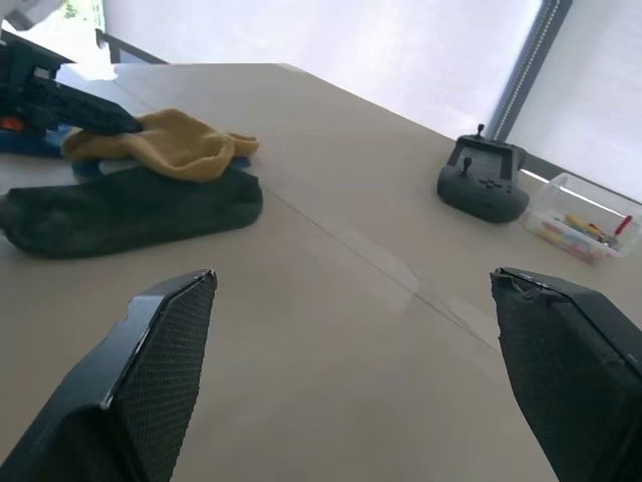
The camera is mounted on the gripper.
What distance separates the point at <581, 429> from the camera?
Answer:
Approximately 64 mm
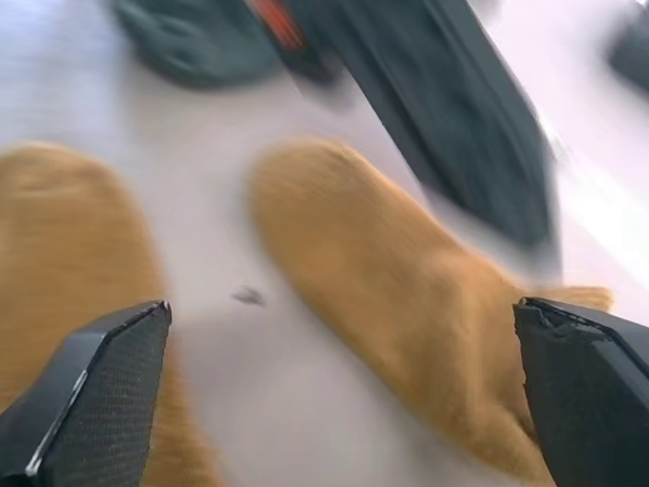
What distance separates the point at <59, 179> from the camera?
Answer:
Approximately 142 mm
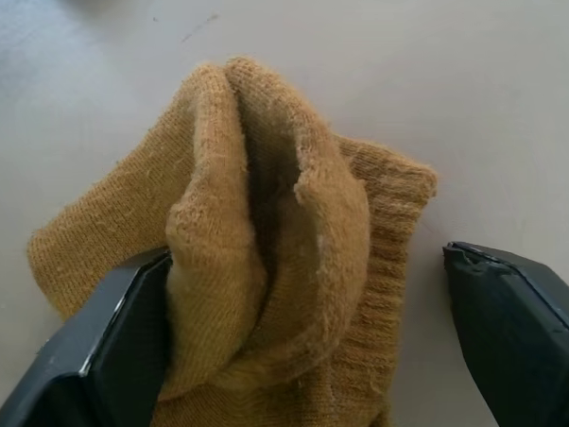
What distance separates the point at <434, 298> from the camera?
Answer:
Approximately 100 mm
